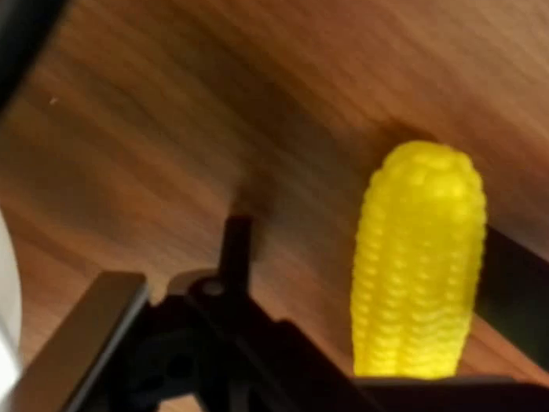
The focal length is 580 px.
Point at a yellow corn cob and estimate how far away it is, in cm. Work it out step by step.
Location: (420, 237)
Edges: (355, 254), (480, 268)
Span in the image = sqrt((480 - 355)^2 + (268 - 254)^2) = 126 px
Actual span ≈ 3.2 cm
Depth = focal length * actual span / span in the image = 580 * 3.2 / 126 = 14.7 cm
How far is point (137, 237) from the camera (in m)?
0.173
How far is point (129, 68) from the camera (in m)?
0.148
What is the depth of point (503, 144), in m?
0.149
